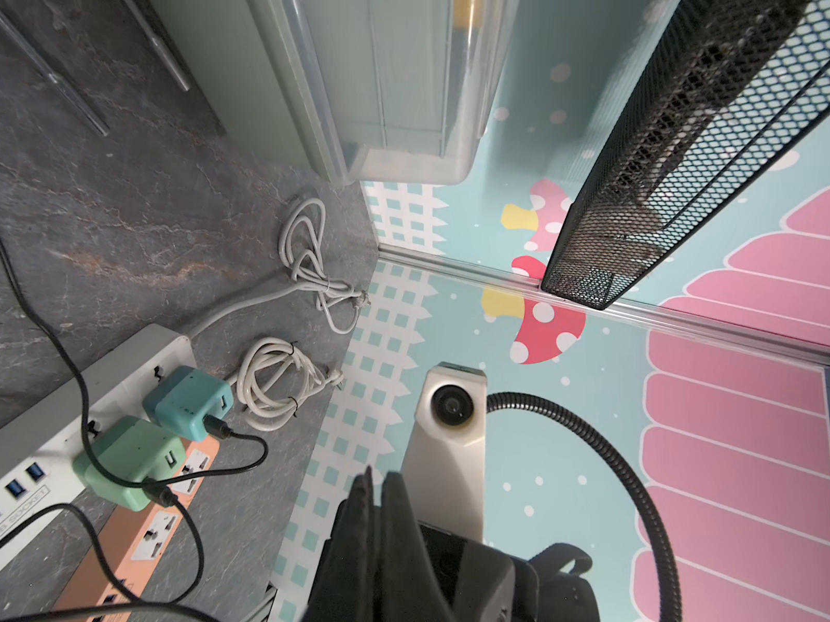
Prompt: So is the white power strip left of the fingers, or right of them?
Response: left

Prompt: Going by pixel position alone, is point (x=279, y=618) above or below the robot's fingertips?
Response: Below

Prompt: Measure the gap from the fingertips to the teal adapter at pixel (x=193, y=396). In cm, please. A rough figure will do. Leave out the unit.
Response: 21

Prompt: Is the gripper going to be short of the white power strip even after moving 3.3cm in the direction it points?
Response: Yes

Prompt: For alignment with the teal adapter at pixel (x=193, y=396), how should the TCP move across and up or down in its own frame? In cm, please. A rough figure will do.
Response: 13 to the left, 8 down

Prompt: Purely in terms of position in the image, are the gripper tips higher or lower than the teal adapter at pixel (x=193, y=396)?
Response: Lower

